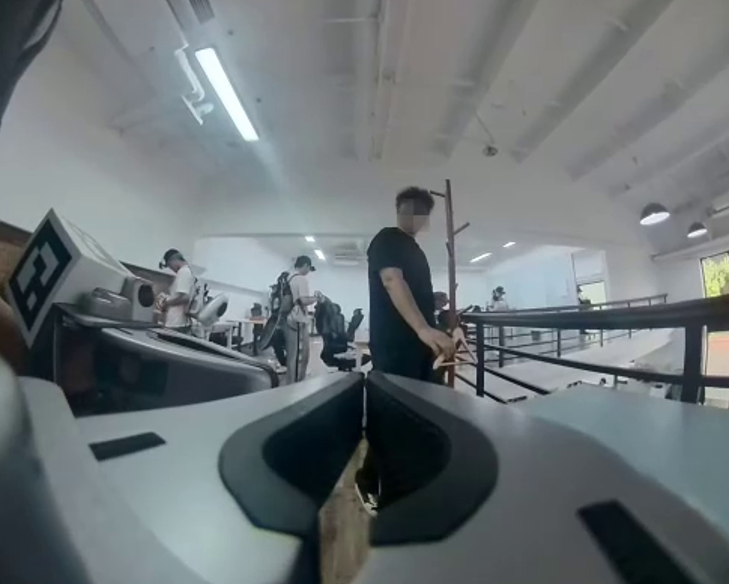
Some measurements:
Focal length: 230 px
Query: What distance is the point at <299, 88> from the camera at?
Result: 194.4 cm
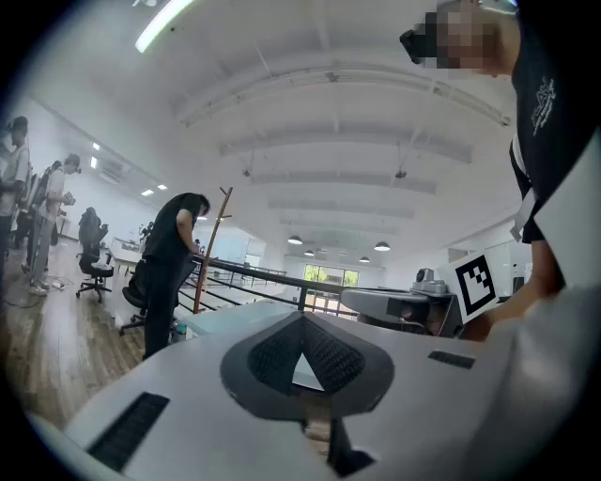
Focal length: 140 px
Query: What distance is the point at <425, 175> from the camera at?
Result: 260.3 cm
